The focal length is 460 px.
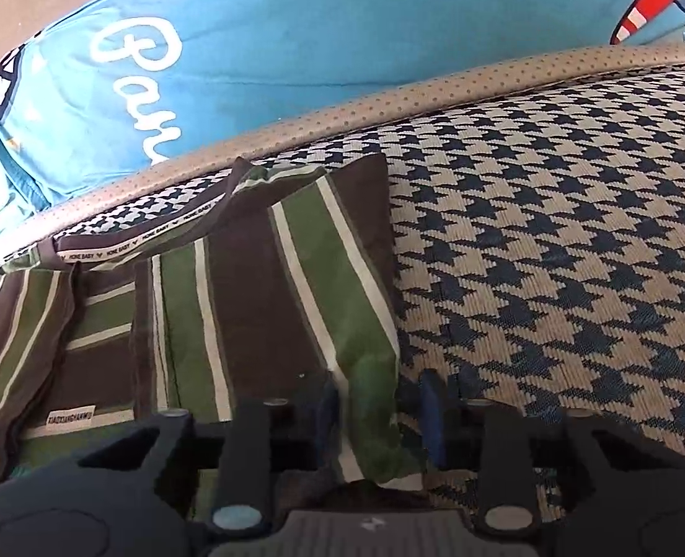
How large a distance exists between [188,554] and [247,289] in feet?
0.551

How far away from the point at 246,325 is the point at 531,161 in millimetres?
169

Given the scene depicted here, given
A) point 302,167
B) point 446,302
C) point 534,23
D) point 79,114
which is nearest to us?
point 446,302

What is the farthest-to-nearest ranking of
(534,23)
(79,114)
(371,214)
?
(79,114)
(534,23)
(371,214)

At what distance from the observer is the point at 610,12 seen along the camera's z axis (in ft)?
0.939

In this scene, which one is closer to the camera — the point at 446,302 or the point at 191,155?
the point at 446,302

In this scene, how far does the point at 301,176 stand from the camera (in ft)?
0.856

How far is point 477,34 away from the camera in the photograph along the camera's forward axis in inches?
12.01

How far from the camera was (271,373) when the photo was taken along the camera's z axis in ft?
0.578

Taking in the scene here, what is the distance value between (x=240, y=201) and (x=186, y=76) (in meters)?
0.147

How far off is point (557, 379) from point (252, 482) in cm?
11.8

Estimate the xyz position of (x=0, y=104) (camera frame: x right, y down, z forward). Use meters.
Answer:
(-0.330, -0.163, 0.329)

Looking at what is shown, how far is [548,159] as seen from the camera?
8.93 inches

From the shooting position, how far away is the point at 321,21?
30.8 centimetres

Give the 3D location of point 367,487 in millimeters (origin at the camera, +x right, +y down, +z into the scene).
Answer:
(6, 58, 119)

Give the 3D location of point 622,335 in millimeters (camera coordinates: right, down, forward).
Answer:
(101, 21, 145)

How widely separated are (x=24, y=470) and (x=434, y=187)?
10.27 inches

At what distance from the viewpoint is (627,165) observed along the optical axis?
205 mm

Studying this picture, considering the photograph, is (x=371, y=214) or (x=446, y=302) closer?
(x=446, y=302)

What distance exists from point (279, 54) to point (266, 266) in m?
0.192

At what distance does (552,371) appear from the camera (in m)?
0.147

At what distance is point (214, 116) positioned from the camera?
340 mm

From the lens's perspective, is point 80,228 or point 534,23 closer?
point 534,23
